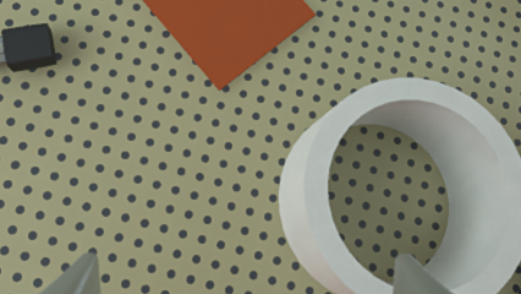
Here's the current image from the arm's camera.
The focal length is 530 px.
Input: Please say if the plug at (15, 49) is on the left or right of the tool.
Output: left
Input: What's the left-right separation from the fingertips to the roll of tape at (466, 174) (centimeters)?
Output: right by 10.1
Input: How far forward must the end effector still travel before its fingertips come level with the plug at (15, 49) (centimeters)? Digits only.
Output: 10.6
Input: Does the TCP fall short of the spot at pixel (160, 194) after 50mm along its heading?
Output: Yes
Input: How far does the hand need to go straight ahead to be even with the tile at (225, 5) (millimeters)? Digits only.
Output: 141
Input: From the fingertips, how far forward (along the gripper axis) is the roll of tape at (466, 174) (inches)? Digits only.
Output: 3.9
